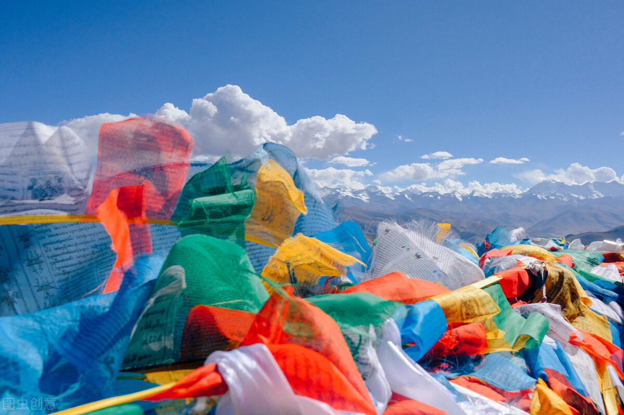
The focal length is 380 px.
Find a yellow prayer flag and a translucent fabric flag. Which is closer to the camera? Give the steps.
Yellow prayer flag: at (274, 206), depth ≈ 91.0 cm
Translucent fabric flag: at (202, 286), depth ≈ 64.9 cm
Depths: 64.9 < 91.0
Closer: translucent fabric flag
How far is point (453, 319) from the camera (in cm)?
89.6
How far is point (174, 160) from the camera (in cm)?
78.7
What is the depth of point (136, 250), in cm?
74.1
